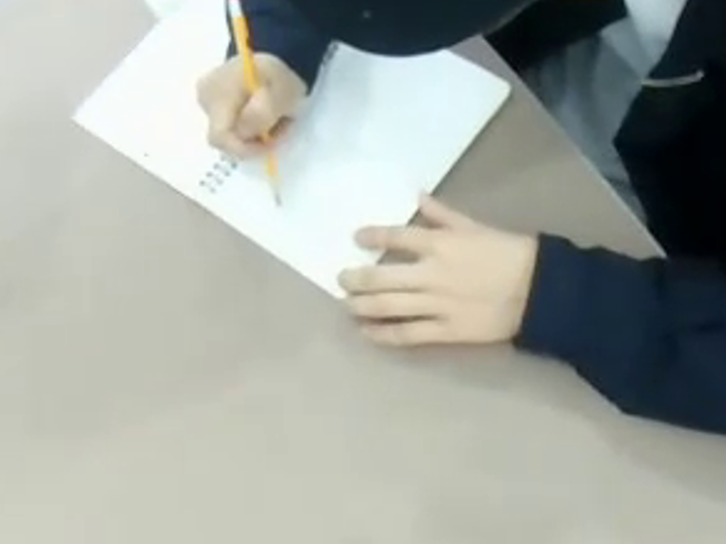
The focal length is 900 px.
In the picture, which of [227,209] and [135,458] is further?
[227,209]

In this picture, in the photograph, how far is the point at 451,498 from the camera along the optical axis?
22.46 inches

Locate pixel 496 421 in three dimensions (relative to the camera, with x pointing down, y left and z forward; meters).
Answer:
(0.098, -0.087, 0.586)

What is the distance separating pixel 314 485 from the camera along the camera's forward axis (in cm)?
58.4

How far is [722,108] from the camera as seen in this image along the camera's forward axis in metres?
0.601

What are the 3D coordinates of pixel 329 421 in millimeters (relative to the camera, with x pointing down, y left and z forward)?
(99, 23, 599)

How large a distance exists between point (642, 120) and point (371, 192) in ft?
0.718

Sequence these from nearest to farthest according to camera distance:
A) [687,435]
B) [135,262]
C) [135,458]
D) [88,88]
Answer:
[687,435]
[135,458]
[135,262]
[88,88]

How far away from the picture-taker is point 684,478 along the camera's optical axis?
0.556m

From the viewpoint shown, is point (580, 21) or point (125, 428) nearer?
point (125, 428)

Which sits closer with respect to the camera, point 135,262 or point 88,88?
point 135,262

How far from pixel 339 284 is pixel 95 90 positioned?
0.928 ft

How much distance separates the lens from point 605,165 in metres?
0.824

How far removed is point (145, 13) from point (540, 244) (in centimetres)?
40.4

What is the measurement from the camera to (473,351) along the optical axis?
605 mm

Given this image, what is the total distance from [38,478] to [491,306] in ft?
1.110

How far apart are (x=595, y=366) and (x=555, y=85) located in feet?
1.237

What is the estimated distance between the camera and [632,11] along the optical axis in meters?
0.702

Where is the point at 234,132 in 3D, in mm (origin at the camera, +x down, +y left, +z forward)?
(-98, 89, 625)

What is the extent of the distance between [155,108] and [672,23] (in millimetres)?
407

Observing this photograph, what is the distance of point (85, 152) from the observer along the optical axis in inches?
27.63

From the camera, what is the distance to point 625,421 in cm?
57.6

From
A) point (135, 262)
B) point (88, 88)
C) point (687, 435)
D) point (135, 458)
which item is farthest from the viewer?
point (88, 88)
